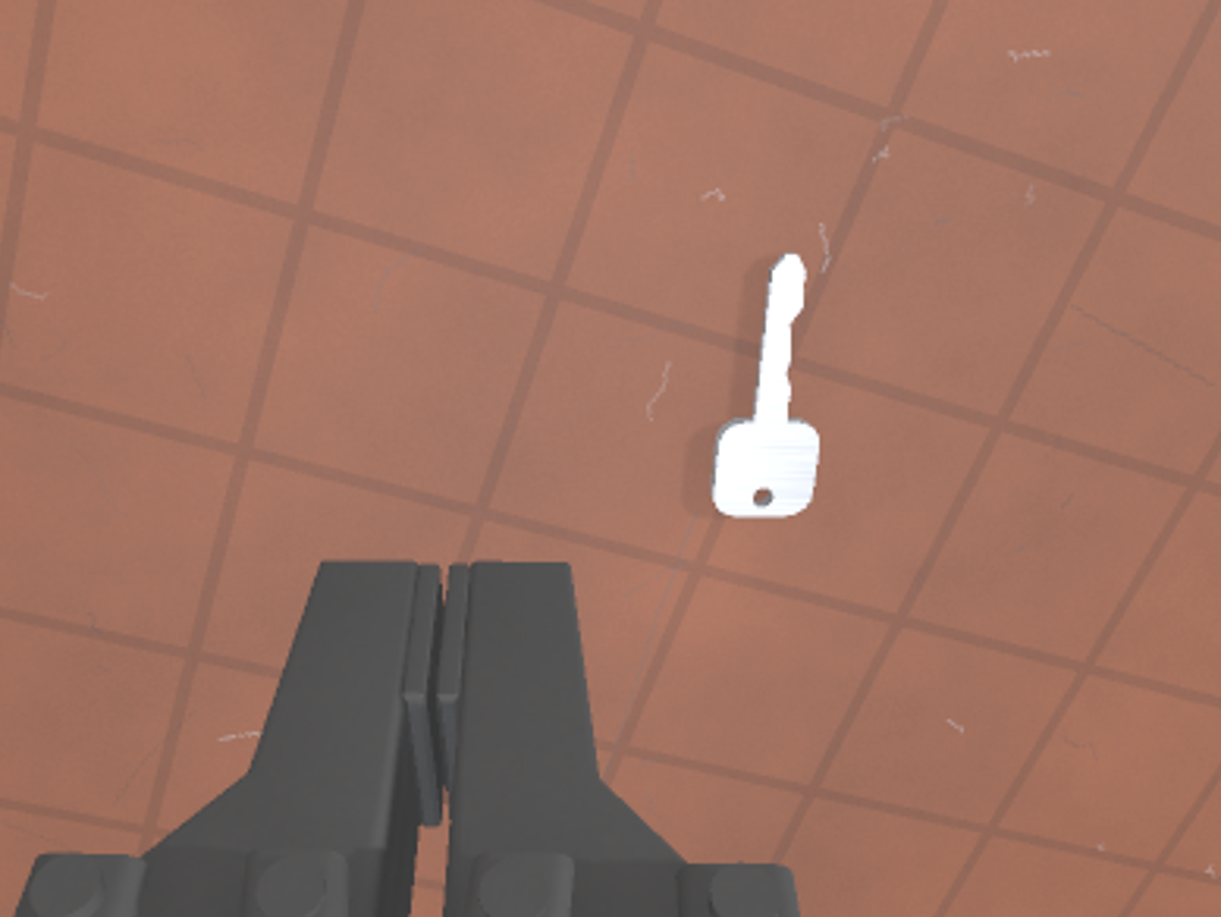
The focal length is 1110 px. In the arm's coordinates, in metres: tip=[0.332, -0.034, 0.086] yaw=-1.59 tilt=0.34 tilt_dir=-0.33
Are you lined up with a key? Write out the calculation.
Key: pixel (770, 431)
Going straight down, the gripper lands at: (440, 334)
Offset right in the image ≈ 0.060 m
Offset up in the image ≈ -0.019 m
Image right, in the arm's axes = (cos(yaw), sin(yaw)) = (cos(-1.59), sin(-1.59)) = (-0.019, -1.000)
Image up, in the arm's axes = (-sin(yaw), cos(yaw)) = (1.000, -0.019)
Move = offset right * image right + offset up * image up = 0.060 * (-0.019, -1.000) + (-0.019) * (1.000, -0.019) = (-0.020, -0.060) m
Goal = tip + move = (0.332, -0.034) + (-0.020, -0.060) = (0.312, -0.094) m
Length of the move = sqrt((-0.020)^2 + (-0.060)^2) = 0.063 m
Lined up (within 0.02 m)? 0.063 >= 0.02, so no
